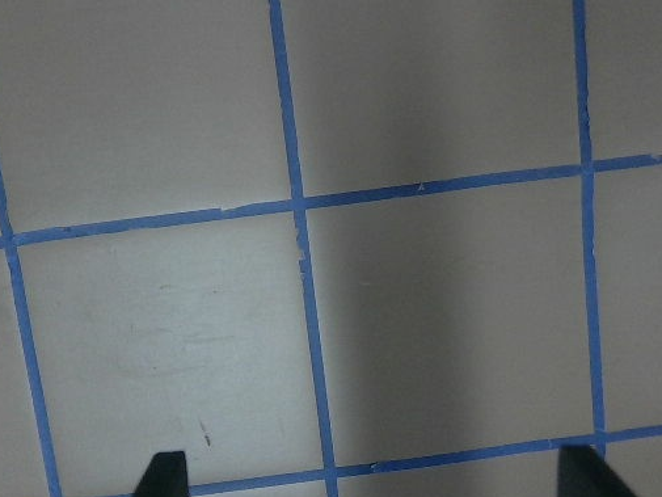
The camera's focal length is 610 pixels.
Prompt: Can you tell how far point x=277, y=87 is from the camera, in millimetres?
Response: 492mm.

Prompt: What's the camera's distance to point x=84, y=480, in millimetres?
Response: About 533mm from the camera.

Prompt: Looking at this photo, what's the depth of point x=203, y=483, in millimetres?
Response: The depth is 537mm.

